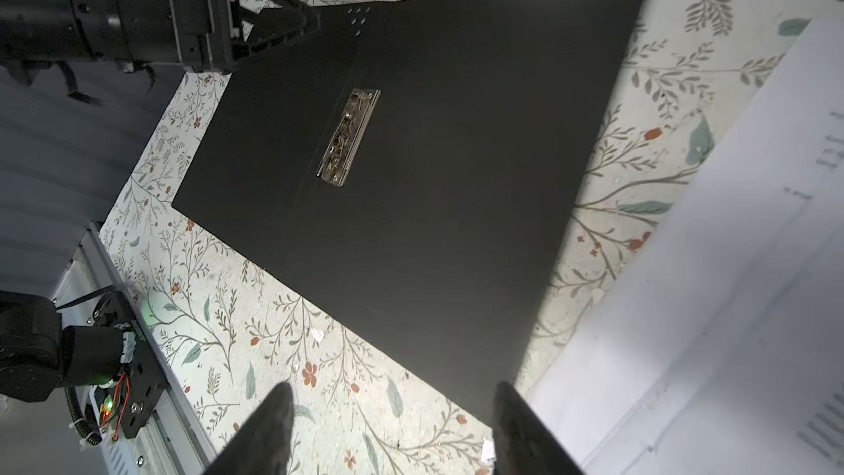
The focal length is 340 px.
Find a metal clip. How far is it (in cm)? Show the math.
Location: (341, 150)
Opposite edges: (327, 183), (367, 89)
Apparent span = √((367 − 327)² + (183 − 89)²) = 102 px
Actual span ≈ 10.0 cm
Depth = focal length × actual span / apparent span = 340 × 10.0 / 102 = 33.3 cm
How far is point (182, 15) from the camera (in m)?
0.224
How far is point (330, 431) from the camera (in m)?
0.266
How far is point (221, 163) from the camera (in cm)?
45.2
